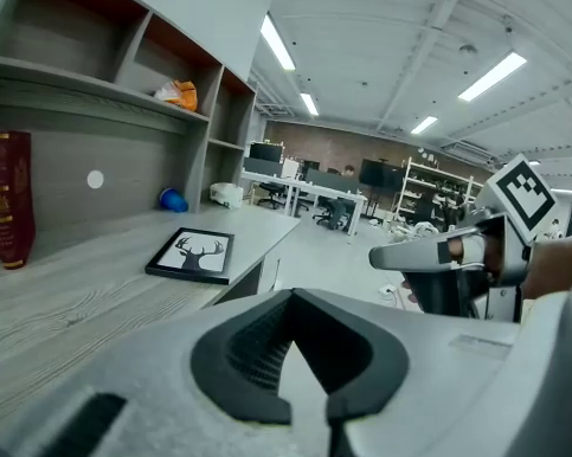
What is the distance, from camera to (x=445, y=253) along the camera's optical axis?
0.12 metres

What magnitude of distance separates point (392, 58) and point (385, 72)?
416mm

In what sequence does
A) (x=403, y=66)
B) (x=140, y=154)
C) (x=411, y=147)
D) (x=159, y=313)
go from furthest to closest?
(x=411, y=147), (x=403, y=66), (x=140, y=154), (x=159, y=313)

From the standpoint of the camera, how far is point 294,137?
5.11 metres

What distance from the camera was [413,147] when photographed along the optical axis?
4434mm

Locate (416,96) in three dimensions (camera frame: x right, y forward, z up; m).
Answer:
(2.556, 2.425, 2.484)

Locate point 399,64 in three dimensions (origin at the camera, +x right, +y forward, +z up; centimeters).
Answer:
(174.6, 174.5, 242.4)

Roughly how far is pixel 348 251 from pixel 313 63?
10.715ft

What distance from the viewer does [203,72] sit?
0.47 metres

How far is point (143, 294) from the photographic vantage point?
0.23m

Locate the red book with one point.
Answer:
(7, 198)

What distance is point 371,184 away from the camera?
4944 mm

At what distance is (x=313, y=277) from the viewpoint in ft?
5.85

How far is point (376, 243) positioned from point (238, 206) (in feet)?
10.01

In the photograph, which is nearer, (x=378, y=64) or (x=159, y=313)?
(x=159, y=313)

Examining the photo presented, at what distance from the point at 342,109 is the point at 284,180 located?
10.265 feet

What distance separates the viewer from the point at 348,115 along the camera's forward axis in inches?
171.27

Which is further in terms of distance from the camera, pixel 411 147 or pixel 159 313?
pixel 411 147
